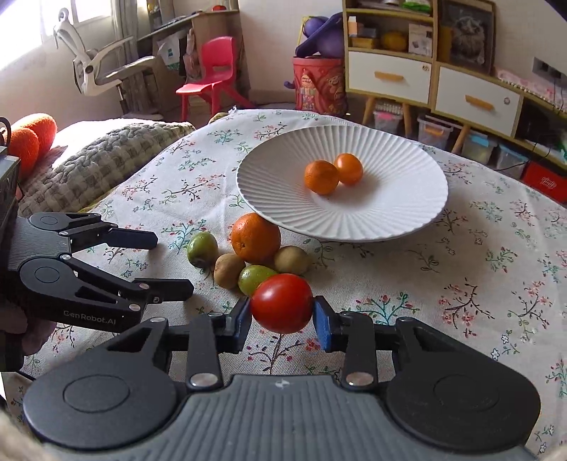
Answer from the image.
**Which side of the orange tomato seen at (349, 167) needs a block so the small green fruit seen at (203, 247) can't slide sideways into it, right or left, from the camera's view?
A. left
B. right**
A

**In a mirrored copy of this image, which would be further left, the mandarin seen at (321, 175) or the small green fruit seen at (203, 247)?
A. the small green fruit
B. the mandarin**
B

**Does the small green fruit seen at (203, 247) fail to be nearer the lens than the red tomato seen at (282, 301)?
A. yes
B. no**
A

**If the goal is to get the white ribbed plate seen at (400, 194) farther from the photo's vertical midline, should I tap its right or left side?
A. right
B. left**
B

